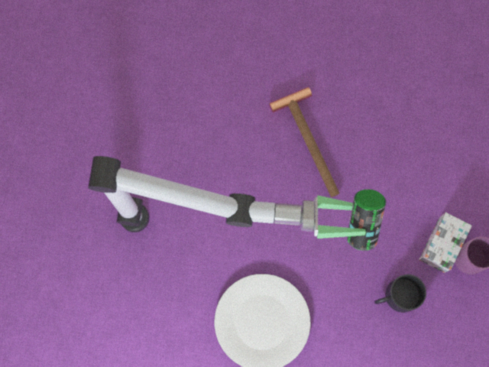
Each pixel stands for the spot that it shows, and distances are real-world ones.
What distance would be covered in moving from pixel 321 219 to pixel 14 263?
77.6cm

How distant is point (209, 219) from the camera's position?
2.099 meters

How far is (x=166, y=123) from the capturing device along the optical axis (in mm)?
2154

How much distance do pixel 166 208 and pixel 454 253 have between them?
720 millimetres

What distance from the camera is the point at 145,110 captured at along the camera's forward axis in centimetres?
216.2

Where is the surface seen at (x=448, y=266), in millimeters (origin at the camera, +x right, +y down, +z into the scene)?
(488, 199, 1993)

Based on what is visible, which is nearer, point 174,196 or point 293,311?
point 174,196

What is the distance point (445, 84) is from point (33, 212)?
1.111 metres

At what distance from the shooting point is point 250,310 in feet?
6.706

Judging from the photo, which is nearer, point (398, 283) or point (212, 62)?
point (398, 283)

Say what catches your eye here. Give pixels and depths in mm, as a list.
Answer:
- can (367, 218): 1704 mm
- hammer (306, 134): 2119 mm

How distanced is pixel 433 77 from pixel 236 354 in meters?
0.876

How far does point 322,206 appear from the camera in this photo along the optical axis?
177.8 cm

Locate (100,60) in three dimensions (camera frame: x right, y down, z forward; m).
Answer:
(-0.380, -0.323, 2.193)

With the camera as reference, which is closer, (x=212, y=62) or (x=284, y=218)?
(x=284, y=218)

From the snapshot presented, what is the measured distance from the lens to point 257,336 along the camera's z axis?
2.030 meters

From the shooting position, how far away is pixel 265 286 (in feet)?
6.722

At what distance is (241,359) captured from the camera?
6.573 feet
